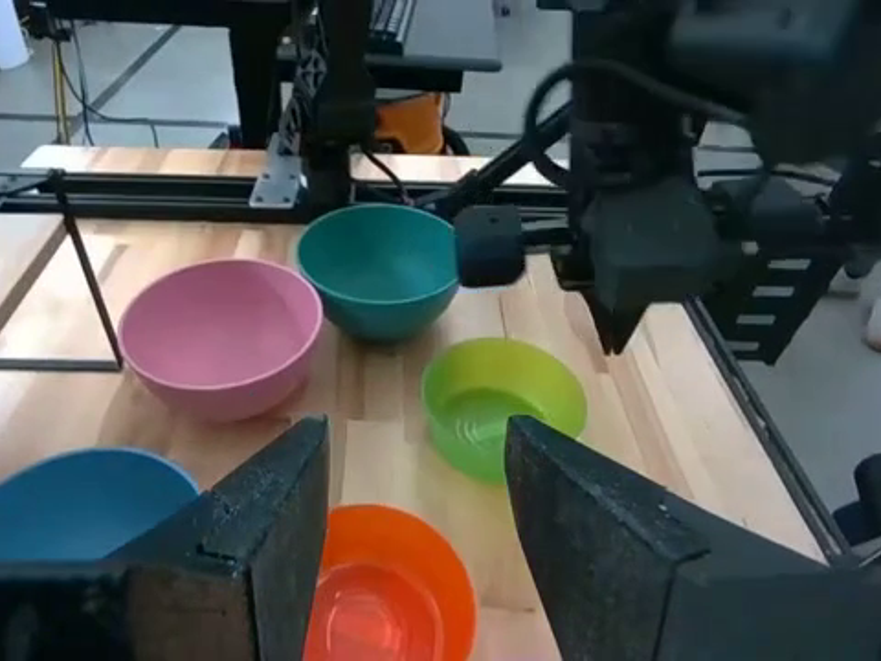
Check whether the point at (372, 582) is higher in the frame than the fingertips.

No.

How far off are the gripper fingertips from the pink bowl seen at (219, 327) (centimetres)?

The gap from the gripper tips to the pink bowl seen at (219, 327) is around 41.3 cm.

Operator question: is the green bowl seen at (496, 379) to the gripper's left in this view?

No.

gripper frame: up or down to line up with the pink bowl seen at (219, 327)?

In the gripper's frame, pointing straight at the pink bowl seen at (219, 327) requires the gripper to move down.

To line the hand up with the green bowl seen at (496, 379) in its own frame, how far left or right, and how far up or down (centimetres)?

In the gripper's frame, pointing the fingers straight at the green bowl seen at (496, 379) calls for a shift of 9.6 cm right and 14.3 cm down.

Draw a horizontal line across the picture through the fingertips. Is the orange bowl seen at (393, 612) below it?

Yes.

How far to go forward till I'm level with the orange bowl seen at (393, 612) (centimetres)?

Depth-wise, along the approach, the orange bowl seen at (393, 612) lies in front of the fingers by 18.0 cm.

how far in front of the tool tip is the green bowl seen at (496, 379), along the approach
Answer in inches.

The axial distance from the jaws to the green bowl seen at (496, 379) is 13.8 in.

